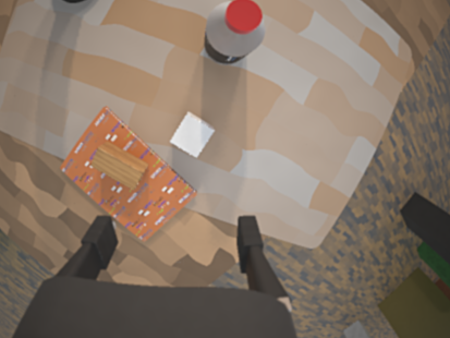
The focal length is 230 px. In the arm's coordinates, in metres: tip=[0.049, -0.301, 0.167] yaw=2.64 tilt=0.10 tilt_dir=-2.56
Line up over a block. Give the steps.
Block: pixel (192, 134)
Spot straight below the gripper: (187, 147)
Gap right in the image ≈ 0.007 m
Gap up in the image ≈ 0.017 m
Image right, in the arm's axes = (cos(yaw), sin(yaw)) = (cos(2.64), sin(2.64)) = (-0.877, 0.481)
Image up, in the arm's axes = (-sin(yaw), cos(yaw)) = (-0.481, -0.877)
Move = gap right * image right + gap up * image up = 0.007 * (-0.877, 0.481) + 0.017 * (-0.481, -0.877) = (-0.014, -0.012) m
New position = tip + move = (0.049, -0.301) + (-0.014, -0.012) = (0.035, -0.313) m
Length of the move = sqrt((-0.014)^2 + (-0.012)^2) = 0.018 m
Already lined up (within 0.02 m)? 0.018 < 0.02, so yes
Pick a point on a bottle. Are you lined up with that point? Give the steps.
Bottle: pixel (229, 39)
Spot straight below the gripper: (187, 147)
Gap right in the image ≈ 0.045 m
Gap up in the image ≈ 0.120 m
Image right, in the arm's axes = (cos(yaw), sin(yaw)) = (cos(2.64), sin(2.64)) = (-0.877, 0.481)
Image up, in the arm's axes = (-sin(yaw), cos(yaw)) = (-0.481, -0.877)
Move = gap right * image right + gap up * image up = 0.045 * (-0.877, 0.481) + 0.120 * (-0.481, -0.877) = (-0.097, -0.084) m
New position = tip + move = (0.049, -0.301) + (-0.097, -0.084) = (-0.048, -0.385) m
Length of the move = sqrt((-0.097)^2 + (-0.084)^2) = 0.128 m
Lined up (within 0.02 m)? 0.128 >= 0.02, so no
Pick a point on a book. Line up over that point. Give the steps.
Book: pixel (113, 196)
Spot straight below the gripper: (187, 147)
Gap right in the image ≈ -0.121 m
Gap up in the image ≈ -0.078 m
Image right, in the arm's axes = (cos(yaw), sin(yaw)) = (cos(2.64), sin(2.64)) = (-0.877, 0.481)
Image up, in the arm's axes = (-sin(yaw), cos(yaw)) = (-0.481, -0.877)
Move = gap right * image right + gap up * image up = -0.121 * (-0.877, 0.481) + (-0.078) * (-0.481, -0.877) = (0.144, 0.010) m
New position = tip + move = (0.049, -0.301) + (0.144, 0.010) = (0.193, -0.291) m
Length of the move = sqrt(0.144^2 + 0.010^2) = 0.144 m
Already lined up (within 0.02 m)? 0.144 >= 0.02, so no
